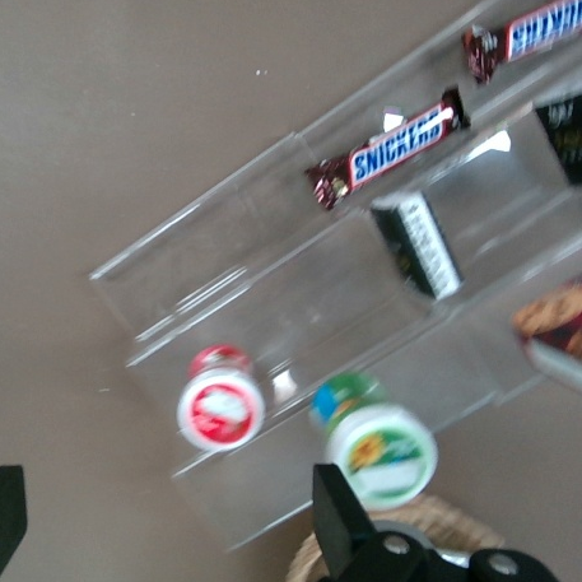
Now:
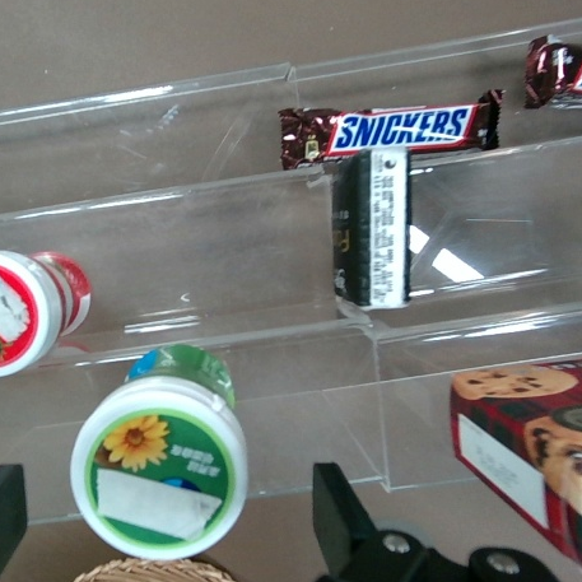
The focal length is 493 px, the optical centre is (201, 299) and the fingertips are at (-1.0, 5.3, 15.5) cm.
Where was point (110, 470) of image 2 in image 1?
[362, 469]
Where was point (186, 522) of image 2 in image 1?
[410, 477]
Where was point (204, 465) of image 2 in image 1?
[407, 445]
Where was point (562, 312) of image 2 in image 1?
[571, 243]
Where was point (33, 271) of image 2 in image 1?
[236, 375]
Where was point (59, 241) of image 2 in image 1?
[210, 336]
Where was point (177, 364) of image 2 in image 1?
[348, 394]
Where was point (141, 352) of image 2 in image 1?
[313, 390]
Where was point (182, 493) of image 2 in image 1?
[402, 463]
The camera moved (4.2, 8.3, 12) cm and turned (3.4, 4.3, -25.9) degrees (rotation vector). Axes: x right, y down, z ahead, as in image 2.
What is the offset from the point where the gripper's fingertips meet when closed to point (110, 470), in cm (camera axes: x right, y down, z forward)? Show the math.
Match in image 1: (362, 469)
Lens distortion: small
Without the rotation = (362, 469) rotated by (-3.4, -4.3, 25.9) degrees = (230, 545)
Shift in x = 230 - 110 = 120 px
Pixels from centre = 230 - 201 = 29 px
Depth = (focal length * move right - pixels from centre * move ahead) / shift = (493 * 4.2 - 29 * 12) / 120 = (2070.6 - 348) / 120 = 1722.6 / 120 = 14.4 cm
Right of the camera = (x - centre x) * depth / focal length = (110 - 201) * 14.4 / 493 = -2.7 cm
Down from the camera = (y - centre y) * depth / focal length = (470 - 299) * 14.4 / 493 = 5.0 cm
From the fingertips = (right, down, depth) - fingertips = (-2.7, 5.0, 14.4) - (-1.0, 5.3, 15.5) = (-1.7, -0.3, -1.1) cm
Would closing now pinch that exact spot? yes
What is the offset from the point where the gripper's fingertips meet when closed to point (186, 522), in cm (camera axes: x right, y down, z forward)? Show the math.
Match in image 1: (410, 477)
Lens distortion: small
Without the rotation = (410, 477) rotated by (-3.4, -4.3, 25.9) degrees = (269, 572)
Shift in x = 269 - 186 = 83 px
Pixels from centre = 269 - 201 = 68 px
Depth = (focal length * move right - pixels from centre * move ahead) / shift = (493 * 4.2 - 68 * 12) / 83 = (2070.6 - 816) / 83 = 1254.6 / 83 = 15.1 cm
Right of the camera = (x - centre x) * depth / focal length = (186 - 201) * 15.1 / 493 = -0.5 cm
Down from the camera = (y - centre y) * depth / focal length = (522 - 299) * 15.1 / 493 = 6.8 cm
From the fingertips = (right, down, depth) - fingertips = (-0.5, 6.8, 15.1) - (-1.0, 5.3, 15.5) = (0.5, 1.5, -0.4) cm
Would closing now pinch that exact spot? maybe
